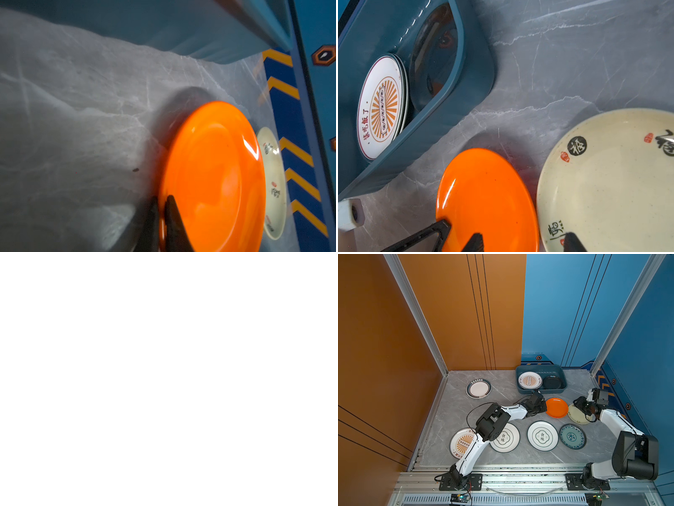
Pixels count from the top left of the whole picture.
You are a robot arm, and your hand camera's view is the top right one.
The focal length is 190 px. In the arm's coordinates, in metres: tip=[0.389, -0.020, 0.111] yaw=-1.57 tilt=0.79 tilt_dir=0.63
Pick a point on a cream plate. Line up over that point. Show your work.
Cream plate: at (663, 204)
Spot straight below the gripper: (573, 206)
Gap right in the picture ~ 0.068 m
Gap up in the picture ~ 0.008 m
Picture right, in the arm's axes = (cos(yaw), sin(yaw)) = (cos(-1.57), sin(-1.57)) = (0.001, -1.000)
Picture up, in the arm's axes = (-sin(yaw), cos(yaw)) = (1.000, 0.001)
Move = gap right * picture right + gap up * picture up = 0.068 * (0.001, -1.000) + 0.008 * (1.000, 0.001) = (0.008, -0.068) m
Target = tip + move = (0.389, -0.020) + (0.008, -0.068) = (0.397, -0.088) m
Distance to move = sqrt(0.008**2 + (-0.068)**2) = 0.068 m
Already lined up (within 0.02 m)? 0.068 >= 0.02, so no
